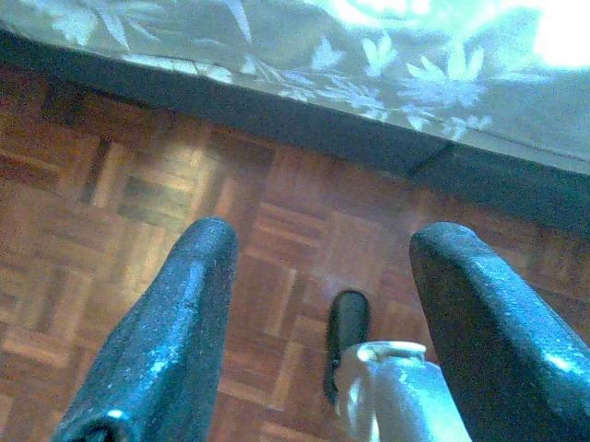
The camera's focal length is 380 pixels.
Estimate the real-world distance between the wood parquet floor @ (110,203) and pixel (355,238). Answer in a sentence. The wood parquet floor @ (110,203) and pixel (355,238) sit about 45.6 centimeters from each other.
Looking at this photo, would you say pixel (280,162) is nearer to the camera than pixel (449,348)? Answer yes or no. No.
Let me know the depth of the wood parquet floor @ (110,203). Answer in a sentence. The z-distance from the camera to the wood parquet floor @ (110,203) is 67.7 centimeters.
